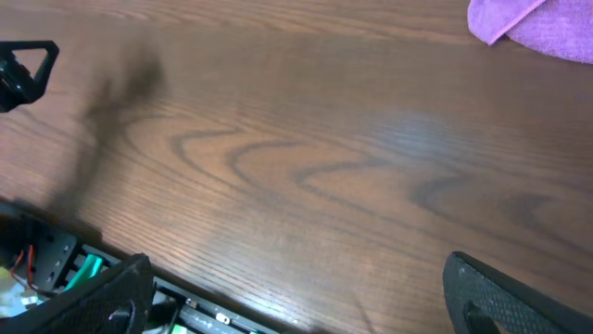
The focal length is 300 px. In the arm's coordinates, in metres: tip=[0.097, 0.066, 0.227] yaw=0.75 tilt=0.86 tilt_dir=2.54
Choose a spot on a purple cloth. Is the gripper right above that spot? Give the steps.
Purple cloth: pixel (548, 24)
Where the gripper would land: (351, 289)
Error right in the image ≈ 0.237 m
Error up in the image ≈ 0.272 m
Image right, in the arm's axes = (cos(yaw), sin(yaw)) = (cos(0.75), sin(0.75)) = (0.732, 0.682)
Image up, in the arm's axes = (-sin(yaw), cos(yaw)) = (-0.682, 0.732)
Move = error right · image right + error up · image up = 0.237 · (0.732, 0.682) + 0.272 · (-0.682, 0.732) = (-0.012, 0.361) m
Goal = tip + move = (0.097, 0.066) + (-0.012, 0.361) = (0.085, 0.427) m
Length of the move = √((-0.012)² + 0.361²) = 0.361 m
Lined up (within 0.02 m)? 0.361 ≥ 0.02, so no
